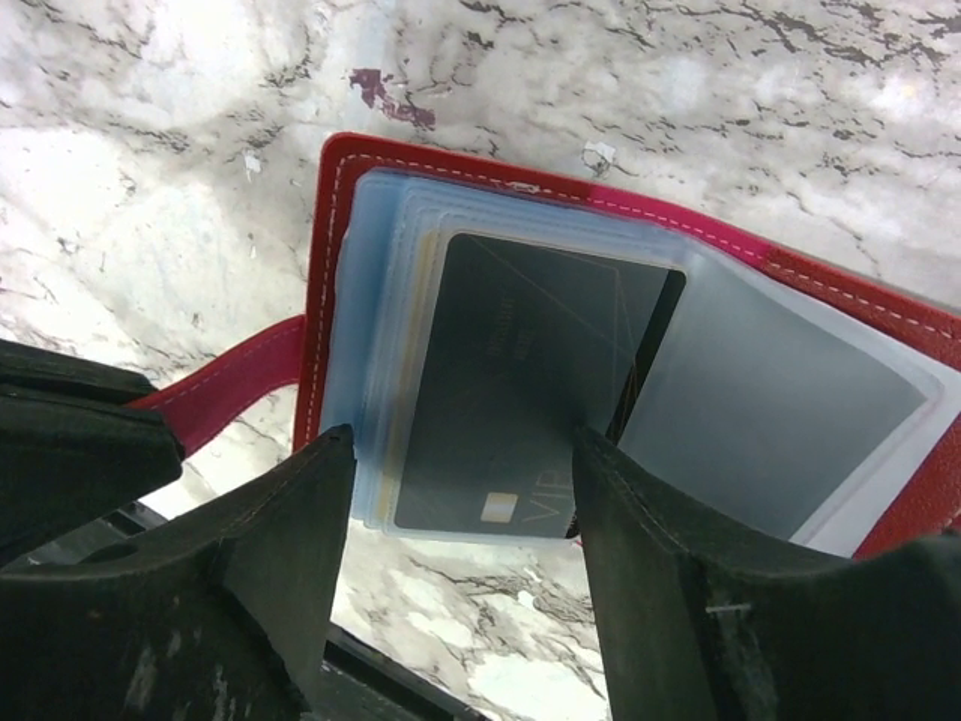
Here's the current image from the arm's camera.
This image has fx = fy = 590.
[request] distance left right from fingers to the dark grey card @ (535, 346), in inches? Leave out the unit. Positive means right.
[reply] 0.7
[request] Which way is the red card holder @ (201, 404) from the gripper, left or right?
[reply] left
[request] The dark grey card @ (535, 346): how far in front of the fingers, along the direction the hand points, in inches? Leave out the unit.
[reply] 0.4
